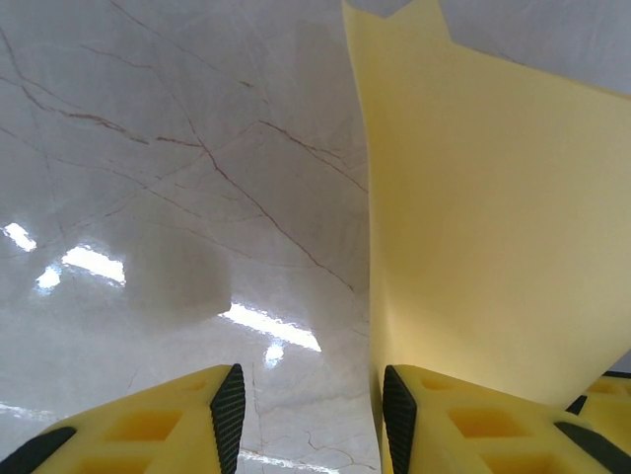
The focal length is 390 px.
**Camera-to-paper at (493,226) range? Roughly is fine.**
~12 cm

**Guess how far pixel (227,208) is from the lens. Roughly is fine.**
~10 cm

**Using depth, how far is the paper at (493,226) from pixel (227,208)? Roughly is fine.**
~8 cm

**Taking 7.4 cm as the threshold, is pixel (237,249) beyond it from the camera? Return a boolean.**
true

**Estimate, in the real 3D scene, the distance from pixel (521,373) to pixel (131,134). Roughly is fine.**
~16 cm

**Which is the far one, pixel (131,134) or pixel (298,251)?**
pixel (298,251)

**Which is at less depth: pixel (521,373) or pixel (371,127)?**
pixel (371,127)

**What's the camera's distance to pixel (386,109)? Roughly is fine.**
~10 cm

